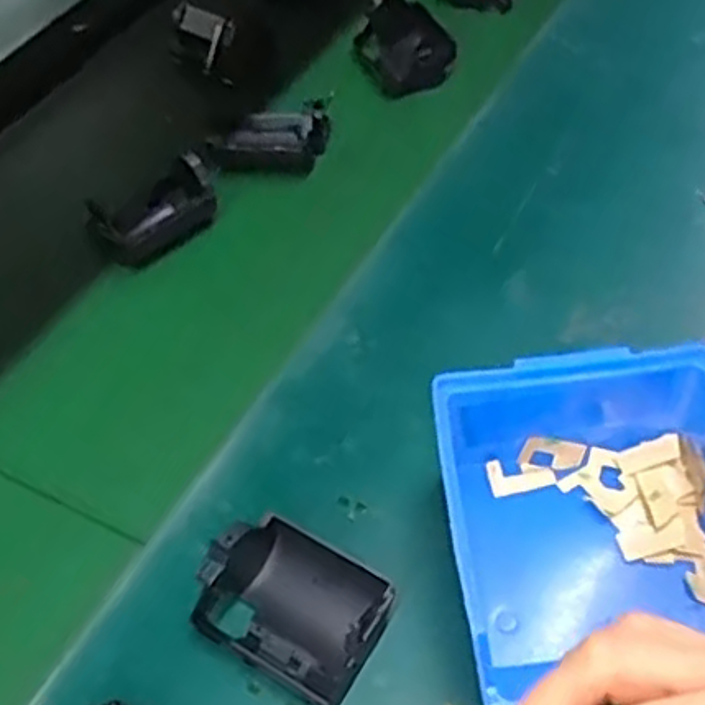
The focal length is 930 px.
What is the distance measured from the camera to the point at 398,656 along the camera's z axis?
0.377 meters

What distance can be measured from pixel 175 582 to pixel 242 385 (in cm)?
11.3

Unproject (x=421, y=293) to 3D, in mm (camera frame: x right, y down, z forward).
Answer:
(37, -32, 504)

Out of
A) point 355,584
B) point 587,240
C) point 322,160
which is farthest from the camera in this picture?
point 322,160

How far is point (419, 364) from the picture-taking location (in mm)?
471

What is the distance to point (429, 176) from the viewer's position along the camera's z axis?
577mm

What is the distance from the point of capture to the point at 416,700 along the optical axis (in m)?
0.366

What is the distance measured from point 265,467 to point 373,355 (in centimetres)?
8.3

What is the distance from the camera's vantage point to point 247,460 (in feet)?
1.441

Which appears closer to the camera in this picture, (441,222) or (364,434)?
(364,434)

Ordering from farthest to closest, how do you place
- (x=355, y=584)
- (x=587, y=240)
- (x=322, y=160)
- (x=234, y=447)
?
(x=322, y=160), (x=587, y=240), (x=234, y=447), (x=355, y=584)

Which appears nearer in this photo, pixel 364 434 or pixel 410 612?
pixel 410 612

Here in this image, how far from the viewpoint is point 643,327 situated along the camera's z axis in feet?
1.584

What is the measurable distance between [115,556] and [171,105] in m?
0.347

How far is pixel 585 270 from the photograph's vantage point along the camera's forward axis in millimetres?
511

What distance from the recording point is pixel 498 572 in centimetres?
39.6

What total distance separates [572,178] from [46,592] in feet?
1.199

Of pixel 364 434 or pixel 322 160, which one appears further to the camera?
pixel 322 160

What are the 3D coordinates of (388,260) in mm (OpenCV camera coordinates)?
(20, -51, 524)

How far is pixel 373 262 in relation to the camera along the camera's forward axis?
1.719ft

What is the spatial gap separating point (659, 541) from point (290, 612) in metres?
0.160

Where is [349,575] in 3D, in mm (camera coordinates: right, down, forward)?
(-1, 91, 377)

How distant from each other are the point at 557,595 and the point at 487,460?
0.069 m
